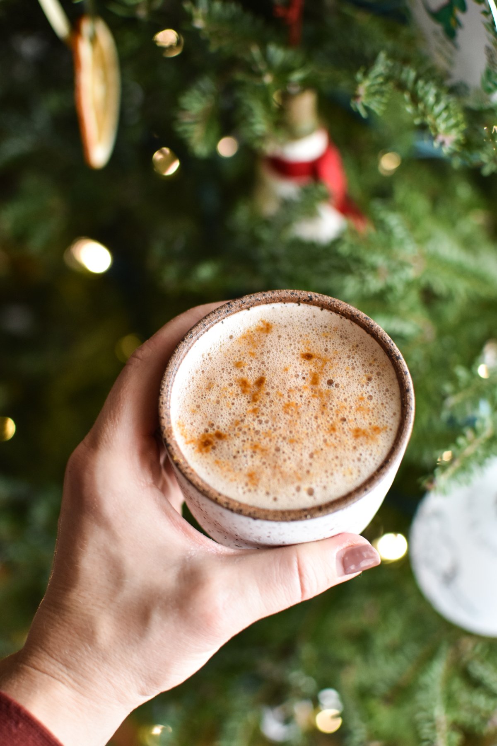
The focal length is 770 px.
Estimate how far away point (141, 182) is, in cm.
46.1
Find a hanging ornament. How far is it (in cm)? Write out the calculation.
Location: (306, 170)
Edges: (287, 94), (326, 242)
Size in pixels = √((326 - 287)² + (242 - 94)²) = 153 px
Actual size ≈ 8.4 cm
Distance from the camera = focal length · actual size / size in pixels = 770 · 8.4 / 153 = 42.3 cm
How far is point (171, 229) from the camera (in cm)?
43.8
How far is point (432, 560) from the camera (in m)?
0.354
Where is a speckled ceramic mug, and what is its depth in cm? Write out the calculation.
Location: (284, 521)
Edges: (259, 545), (324, 297)
Size in pixels = √((324 - 259)² + (545 - 297)²) = 256 px
Actual size ≈ 9.0 cm
Distance from the camera = focal length · actual size / size in pixels = 770 · 9.0 / 256 = 27.1 cm
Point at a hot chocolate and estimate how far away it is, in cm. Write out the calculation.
Location: (286, 405)
Edges: (172, 410), (400, 400)
Size in pixels = √((400 - 172)² + (410 - 400)²) = 228 px
Actual size ≈ 8.5 cm
Distance from the camera = focal length · actual size / size in pixels = 770 · 8.5 / 228 = 28.7 cm
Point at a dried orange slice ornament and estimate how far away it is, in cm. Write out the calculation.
Location: (95, 88)
Edges: (92, 16), (100, 167)
Size in pixels = √((100 - 92)² + (167 - 16)²) = 151 px
Actual size ≈ 6.6 cm
Distance from the camera = focal length · actual size / size in pixels = 770 · 6.6 / 151 = 33.7 cm
